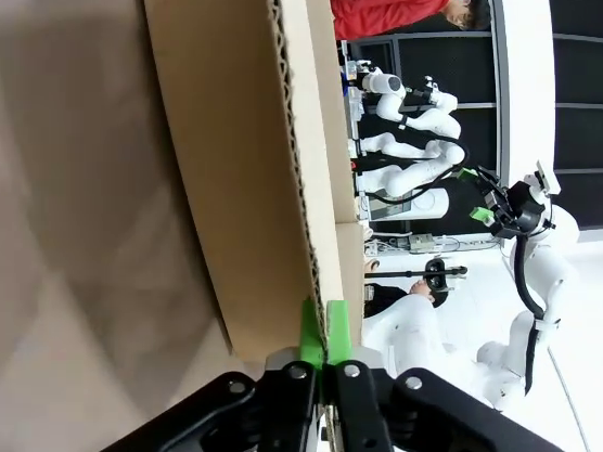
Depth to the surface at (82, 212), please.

About 16.1 centimeters from the camera.

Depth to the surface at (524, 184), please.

About 65.5 centimeters from the camera.

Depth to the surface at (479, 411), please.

About 8.7 centimeters from the camera.

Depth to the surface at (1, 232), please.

About 11.6 centimeters from the camera.

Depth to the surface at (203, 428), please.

About 9.0 centimeters from the camera.

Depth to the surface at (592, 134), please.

About 376.8 centimeters from the camera.

